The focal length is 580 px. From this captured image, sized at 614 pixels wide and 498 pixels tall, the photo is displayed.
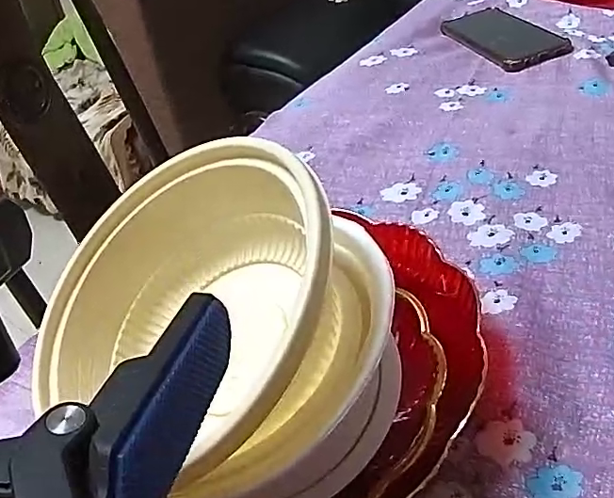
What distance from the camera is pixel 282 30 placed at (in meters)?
1.487

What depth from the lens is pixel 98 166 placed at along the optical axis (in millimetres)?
858

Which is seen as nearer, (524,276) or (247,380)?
(247,380)

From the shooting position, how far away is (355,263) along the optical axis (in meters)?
0.214

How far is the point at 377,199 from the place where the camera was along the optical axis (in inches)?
15.97

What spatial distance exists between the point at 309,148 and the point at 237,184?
233 millimetres

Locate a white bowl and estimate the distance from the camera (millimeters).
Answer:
[370,340], 185 millimeters

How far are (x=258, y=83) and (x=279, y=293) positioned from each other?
1.304 m

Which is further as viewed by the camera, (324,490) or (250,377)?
(250,377)

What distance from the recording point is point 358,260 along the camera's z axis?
21.6cm

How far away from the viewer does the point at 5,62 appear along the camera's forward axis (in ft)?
2.429

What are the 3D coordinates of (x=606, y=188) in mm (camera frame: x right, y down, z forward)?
(194, -35, 340)

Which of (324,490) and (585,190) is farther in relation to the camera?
(585,190)

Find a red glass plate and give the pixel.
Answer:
[451,322]

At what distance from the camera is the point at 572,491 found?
208 millimetres

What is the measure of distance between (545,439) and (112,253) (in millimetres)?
209

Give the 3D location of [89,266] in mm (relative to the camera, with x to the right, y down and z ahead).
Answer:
(-100, 11, 255)

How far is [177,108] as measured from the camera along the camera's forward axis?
1.462m

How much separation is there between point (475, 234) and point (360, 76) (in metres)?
0.268
